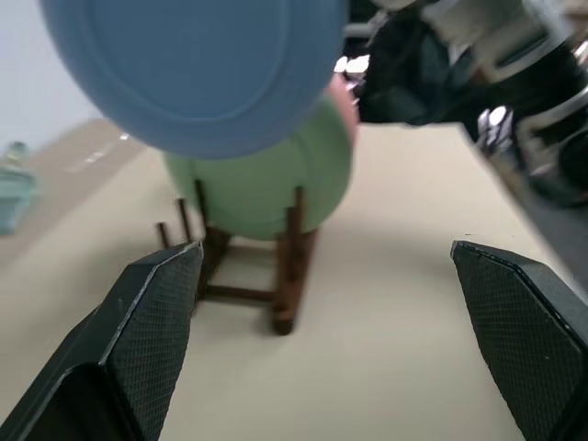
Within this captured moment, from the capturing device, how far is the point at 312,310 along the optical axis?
32.5 cm

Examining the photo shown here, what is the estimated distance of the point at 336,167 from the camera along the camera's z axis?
33.1cm

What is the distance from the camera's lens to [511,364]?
0.07 meters

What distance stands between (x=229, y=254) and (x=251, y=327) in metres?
0.10

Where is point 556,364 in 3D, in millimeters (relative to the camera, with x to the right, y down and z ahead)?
(45, 24, 62)

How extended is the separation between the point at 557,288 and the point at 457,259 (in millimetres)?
31

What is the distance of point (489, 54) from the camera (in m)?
0.28

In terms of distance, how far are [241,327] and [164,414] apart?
0.800ft

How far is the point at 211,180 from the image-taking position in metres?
0.35

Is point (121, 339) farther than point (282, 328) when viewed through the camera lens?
No

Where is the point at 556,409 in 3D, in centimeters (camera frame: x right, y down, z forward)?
(4.5, 3.2, 6.2)

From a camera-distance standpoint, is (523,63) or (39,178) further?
(39,178)

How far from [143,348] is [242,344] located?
0.24 meters

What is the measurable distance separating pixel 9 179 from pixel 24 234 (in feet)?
0.45

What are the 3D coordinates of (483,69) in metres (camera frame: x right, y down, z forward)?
(0.159, -0.131, 0.302)

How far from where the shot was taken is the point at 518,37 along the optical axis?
0.27 m

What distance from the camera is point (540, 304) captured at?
0.07 m

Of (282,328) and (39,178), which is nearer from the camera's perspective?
(282,328)

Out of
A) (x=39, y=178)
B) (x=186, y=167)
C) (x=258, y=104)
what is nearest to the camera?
(x=258, y=104)

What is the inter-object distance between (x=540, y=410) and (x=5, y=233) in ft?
1.82

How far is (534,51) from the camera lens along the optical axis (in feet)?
0.88

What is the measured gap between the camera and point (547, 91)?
0.28m

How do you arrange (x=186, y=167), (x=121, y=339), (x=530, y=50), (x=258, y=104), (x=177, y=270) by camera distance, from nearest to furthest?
(x=121, y=339) < (x=177, y=270) < (x=258, y=104) < (x=530, y=50) < (x=186, y=167)
